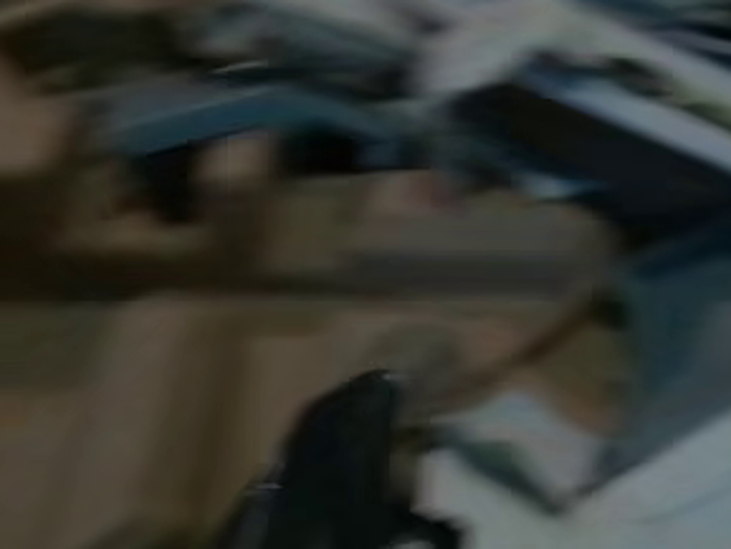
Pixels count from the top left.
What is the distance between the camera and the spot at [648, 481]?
Relative to the camera, the spot at [648, 481] sits at a depth of 185 millimeters.

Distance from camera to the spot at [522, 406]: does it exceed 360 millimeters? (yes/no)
No.

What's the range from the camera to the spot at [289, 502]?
In this image, the depth of the spot at [289, 502] is roughly 85 millimeters.

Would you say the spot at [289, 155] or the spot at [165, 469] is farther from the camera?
Of the spot at [289, 155] and the spot at [165, 469], the more remote from the camera is the spot at [289, 155].

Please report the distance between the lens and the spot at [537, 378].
By my estimate, the spot at [537, 378] is 252 millimeters from the camera.

